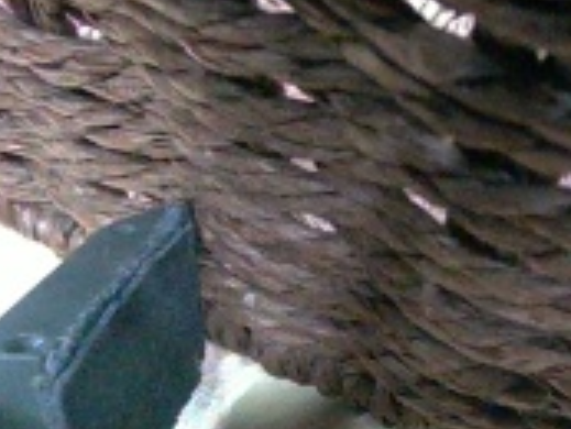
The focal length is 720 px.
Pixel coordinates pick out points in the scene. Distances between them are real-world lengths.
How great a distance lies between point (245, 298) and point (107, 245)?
28mm

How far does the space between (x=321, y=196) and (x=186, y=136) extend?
0.056ft

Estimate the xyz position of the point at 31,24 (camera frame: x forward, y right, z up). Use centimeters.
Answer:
(8.0, -2.6, 2.0)

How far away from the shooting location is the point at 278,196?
0.082m

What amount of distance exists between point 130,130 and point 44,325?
0.097 ft

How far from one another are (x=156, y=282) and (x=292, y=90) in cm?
2.8

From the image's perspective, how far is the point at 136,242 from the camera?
0.080 metres

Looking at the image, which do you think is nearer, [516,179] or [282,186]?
[516,179]

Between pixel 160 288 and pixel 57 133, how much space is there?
0.030m

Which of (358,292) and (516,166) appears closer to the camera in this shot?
(516,166)

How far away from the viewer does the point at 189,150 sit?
84 millimetres

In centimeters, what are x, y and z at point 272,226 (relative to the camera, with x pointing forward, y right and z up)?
(8.8, -0.1, -0.1)

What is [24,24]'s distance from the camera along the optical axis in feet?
0.262

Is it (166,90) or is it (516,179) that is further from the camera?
(166,90)

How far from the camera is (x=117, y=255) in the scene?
0.253ft

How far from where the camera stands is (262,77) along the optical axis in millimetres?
63

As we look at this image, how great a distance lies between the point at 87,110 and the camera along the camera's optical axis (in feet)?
0.295

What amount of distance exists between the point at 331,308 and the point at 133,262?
2.8cm

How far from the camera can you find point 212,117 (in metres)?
0.068

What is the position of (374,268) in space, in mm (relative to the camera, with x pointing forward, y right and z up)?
(78, 10, -6)

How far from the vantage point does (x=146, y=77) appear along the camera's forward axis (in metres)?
0.070
